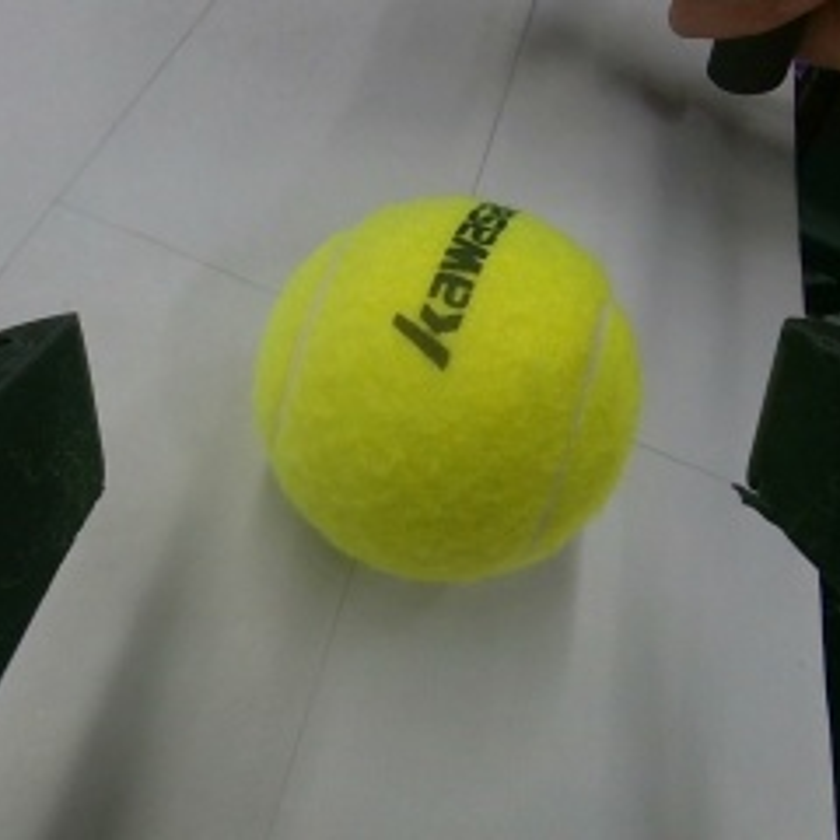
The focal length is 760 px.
The tennis ball at (446, 376) is approximately 6 cm in width.
The camera is separated from the tennis ball at (446, 376) by 10 cm.
